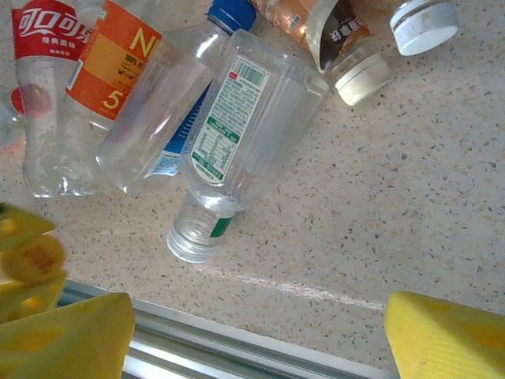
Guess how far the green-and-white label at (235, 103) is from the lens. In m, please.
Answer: 0.180 metres
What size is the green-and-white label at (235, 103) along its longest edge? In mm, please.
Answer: 76 millimetres
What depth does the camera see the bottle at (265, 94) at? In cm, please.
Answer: 17.1 centimetres
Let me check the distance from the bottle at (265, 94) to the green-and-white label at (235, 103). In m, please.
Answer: 0.020 metres
